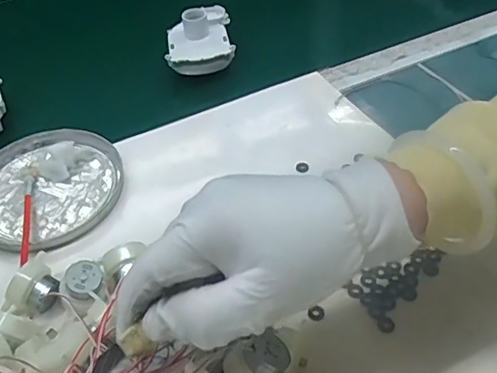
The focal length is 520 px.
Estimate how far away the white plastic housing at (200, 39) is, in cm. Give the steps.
Opposite edges: (168, 46), (235, 46)
Actual span ≈ 7.5 cm
Apparent span = 235 − 168 = 67 px
Depth = focal length × actual span ÷ apparent span = 520 × 7.5 ÷ 67 = 58.2 cm
